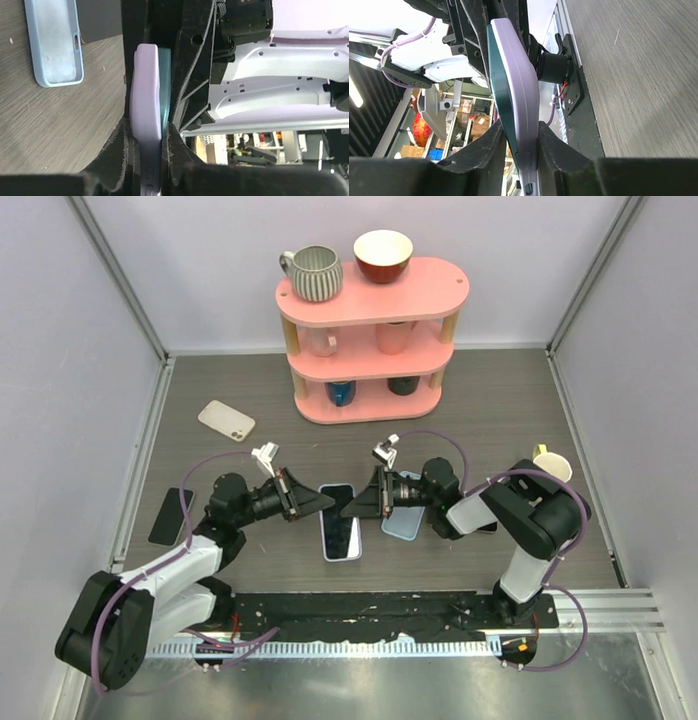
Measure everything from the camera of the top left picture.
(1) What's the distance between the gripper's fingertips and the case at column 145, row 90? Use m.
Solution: 0.036 metres
